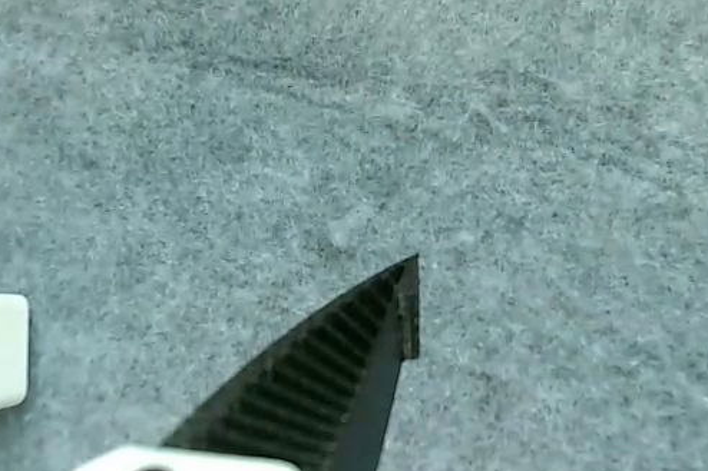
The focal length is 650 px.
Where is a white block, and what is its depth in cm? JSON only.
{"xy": [6, 345], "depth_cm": 16.4}
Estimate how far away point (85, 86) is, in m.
0.182
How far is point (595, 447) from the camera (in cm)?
15.9
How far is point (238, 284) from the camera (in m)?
0.172
